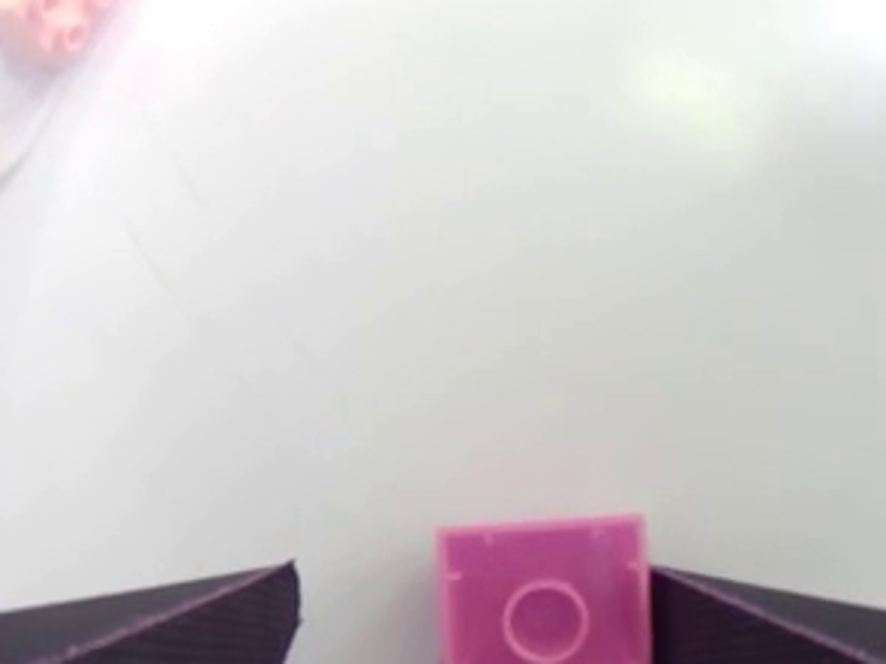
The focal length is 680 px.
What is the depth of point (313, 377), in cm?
13.1
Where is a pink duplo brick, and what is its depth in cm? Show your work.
Location: (542, 578)
Endpoints: (442, 629), (646, 615)
Size in pixels = sqrt((646 - 442)^2 + (629 - 615)^2) = 204 px
Physical size: about 3.1 cm
Depth = focal length * physical size / size in pixels = 680 * 3.1 / 204 = 10.3 cm
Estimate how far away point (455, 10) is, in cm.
14.3
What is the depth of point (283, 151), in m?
0.140
